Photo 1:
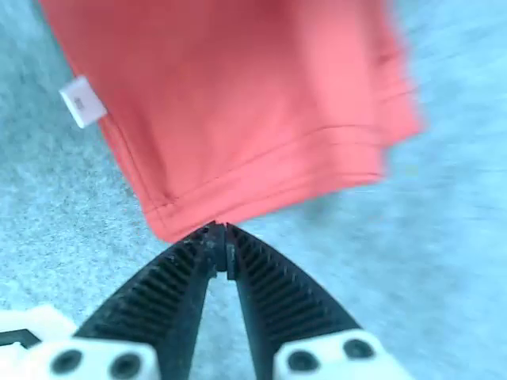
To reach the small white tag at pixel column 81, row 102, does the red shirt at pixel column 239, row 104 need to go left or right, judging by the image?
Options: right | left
left
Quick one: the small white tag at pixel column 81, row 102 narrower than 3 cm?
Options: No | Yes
Yes
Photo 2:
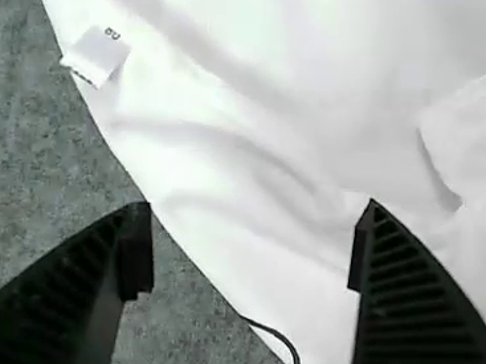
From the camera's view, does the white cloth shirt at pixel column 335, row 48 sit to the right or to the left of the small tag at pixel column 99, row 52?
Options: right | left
right
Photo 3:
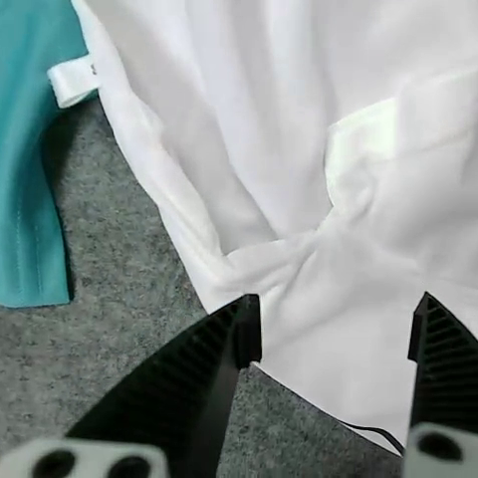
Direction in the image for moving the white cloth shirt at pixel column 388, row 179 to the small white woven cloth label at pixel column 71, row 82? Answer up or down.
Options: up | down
up
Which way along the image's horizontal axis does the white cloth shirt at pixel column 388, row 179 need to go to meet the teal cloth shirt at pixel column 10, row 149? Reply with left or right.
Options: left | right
left
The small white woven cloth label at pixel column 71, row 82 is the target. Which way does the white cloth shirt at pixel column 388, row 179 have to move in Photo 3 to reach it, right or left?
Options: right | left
left
